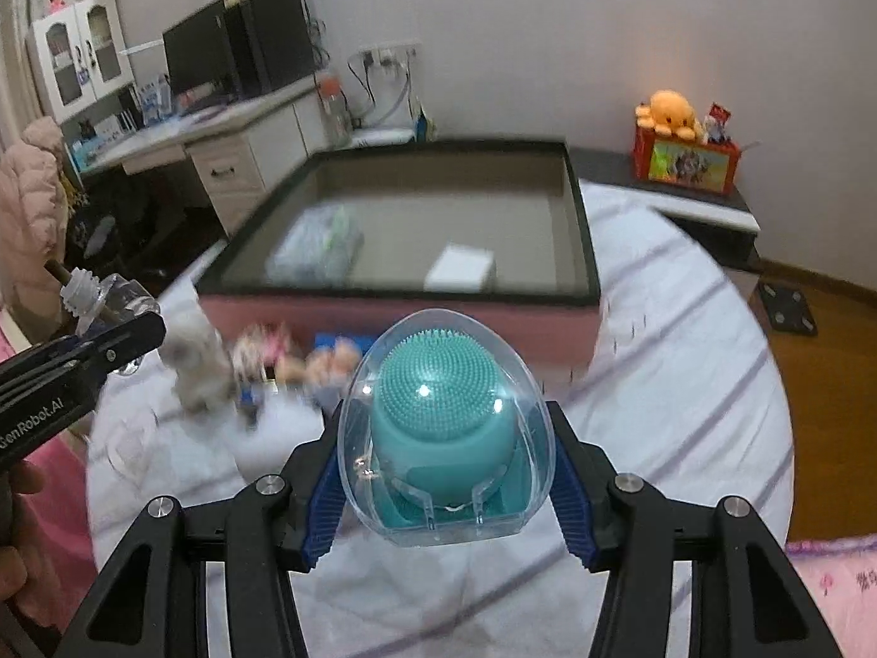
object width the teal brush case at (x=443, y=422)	5.7 centimeters
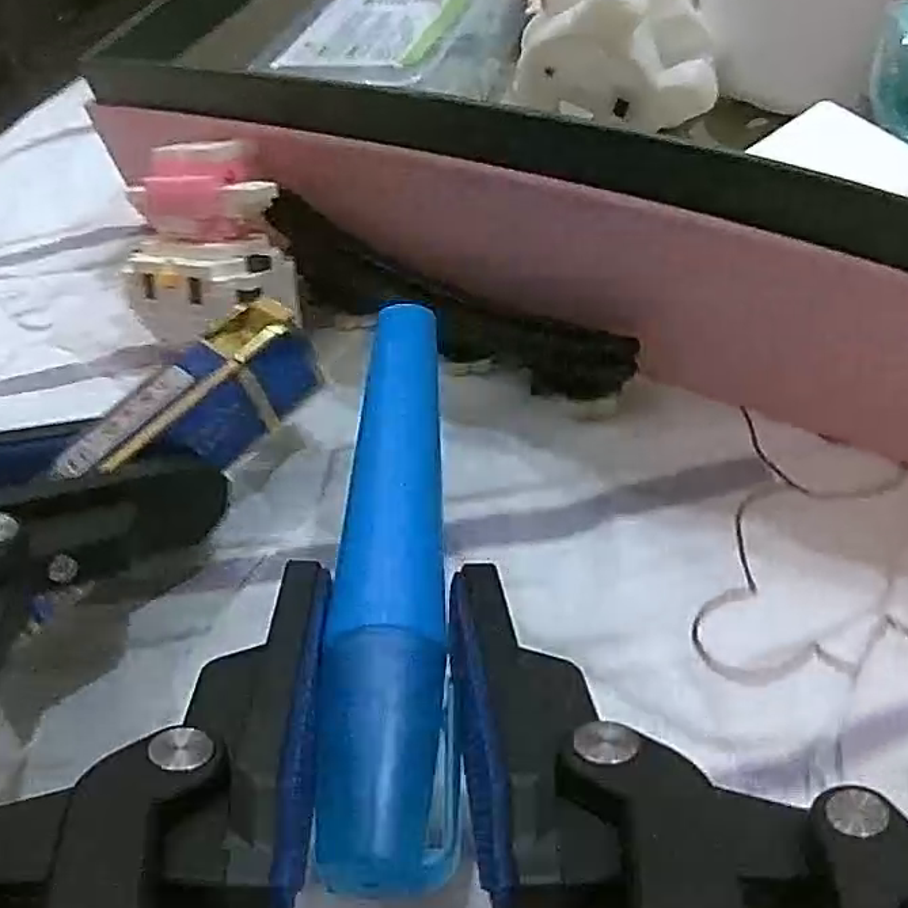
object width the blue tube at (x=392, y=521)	1.5 centimeters
